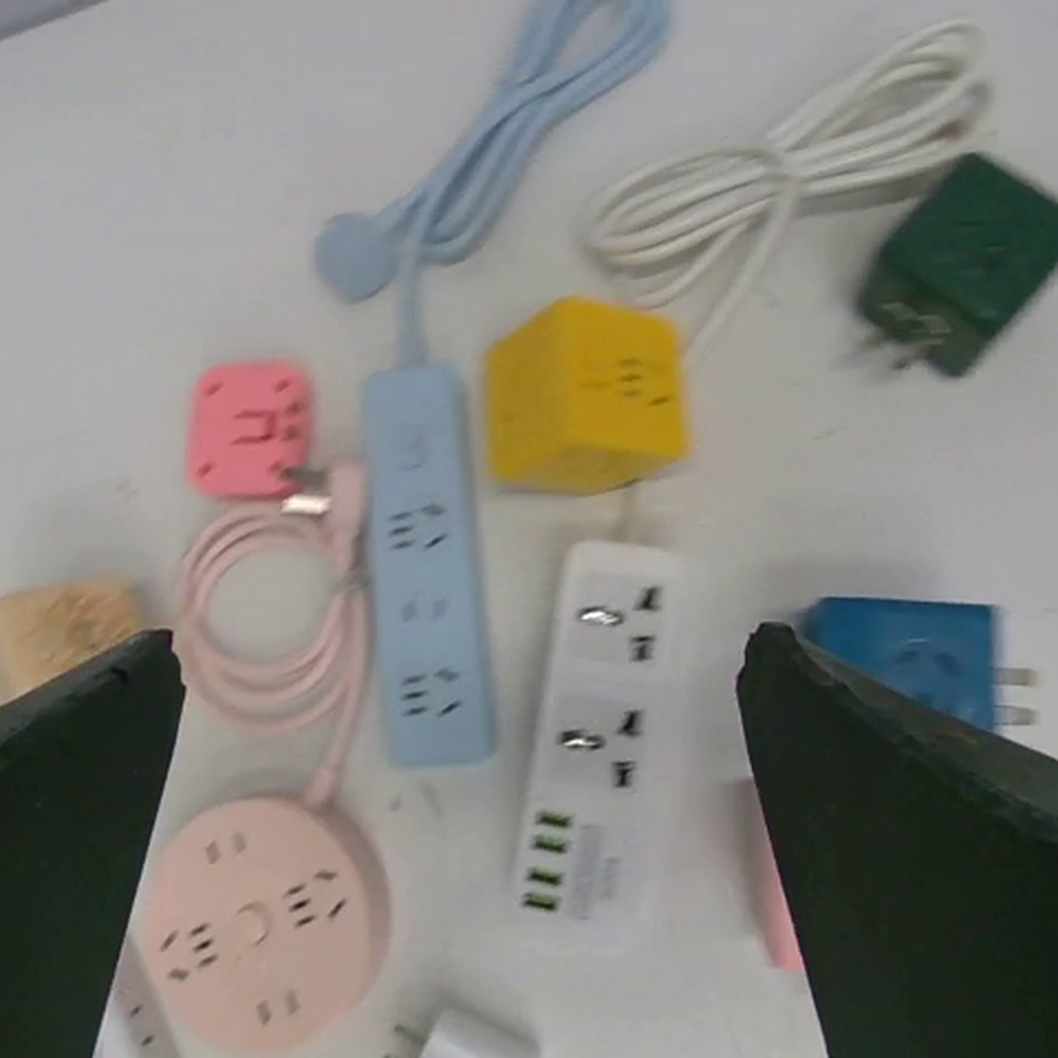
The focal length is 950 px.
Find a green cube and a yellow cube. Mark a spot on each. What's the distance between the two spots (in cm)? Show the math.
Green cube: pixel (975, 261), depth: about 35.9 cm
Yellow cube: pixel (585, 397), depth: about 35.8 cm
Gap in the image plane: about 15.7 cm
Depth gap = 35.9 - 35.8 = 0.1 cm
Total distance = sqrt(gap in the image plane^2 + depth gap^2) = sqrt(15.7^2 + 0.1^2) = 15.7 cm
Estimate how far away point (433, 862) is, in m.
0.408
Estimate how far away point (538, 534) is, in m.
0.430
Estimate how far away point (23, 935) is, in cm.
9.6
